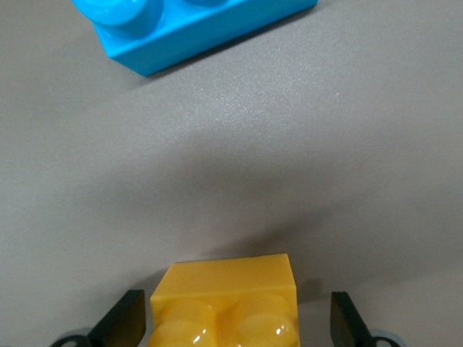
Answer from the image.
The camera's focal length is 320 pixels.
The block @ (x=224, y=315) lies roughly 3 cm from the fingertips.
